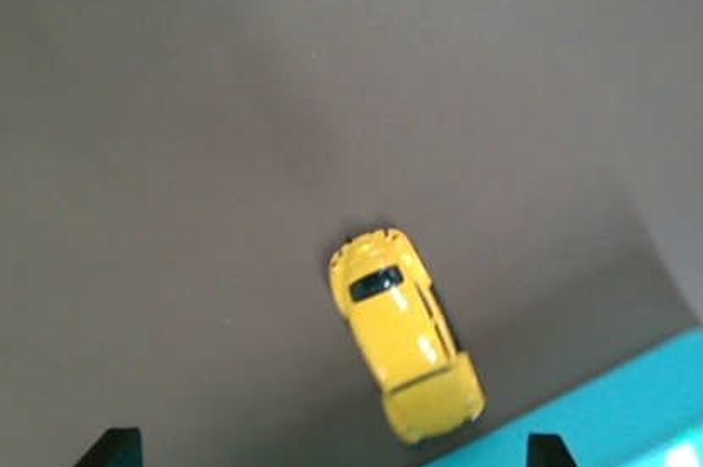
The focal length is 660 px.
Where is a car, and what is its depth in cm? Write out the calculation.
Pixel: (404, 339)
Opposite edges: (360, 235), (448, 431)
Size in the image = sqrt((448 - 360)^2 + (431 - 235)^2) = 215 px
Physical size ≈ 10.6 cm
Distance = focal length * physical size / size in the image = 660 * 10.6 / 215 = 32.5 cm
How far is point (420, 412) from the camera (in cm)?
31.8
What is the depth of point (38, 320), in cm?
33.9
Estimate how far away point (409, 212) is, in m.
0.330
